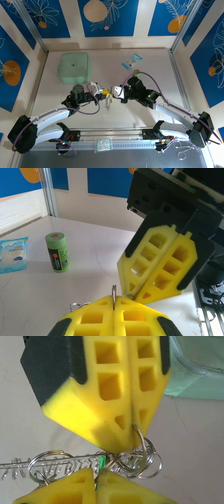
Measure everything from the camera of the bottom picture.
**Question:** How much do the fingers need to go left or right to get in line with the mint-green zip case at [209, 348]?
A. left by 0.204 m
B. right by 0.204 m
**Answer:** B

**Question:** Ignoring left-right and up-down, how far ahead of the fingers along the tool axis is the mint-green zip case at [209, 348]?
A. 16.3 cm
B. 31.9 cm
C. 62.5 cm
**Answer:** B

